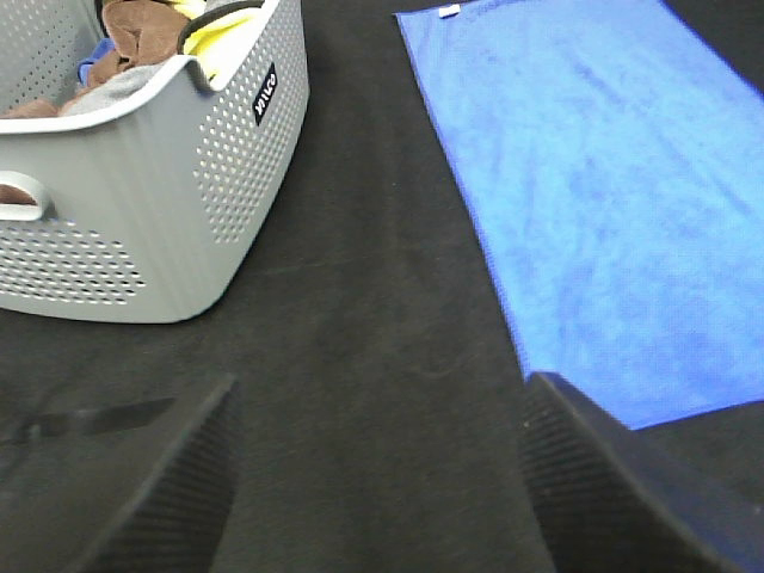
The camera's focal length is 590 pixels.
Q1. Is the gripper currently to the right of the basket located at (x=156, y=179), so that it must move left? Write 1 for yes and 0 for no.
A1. 1

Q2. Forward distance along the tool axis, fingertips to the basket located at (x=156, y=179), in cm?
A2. About 23.6 cm.

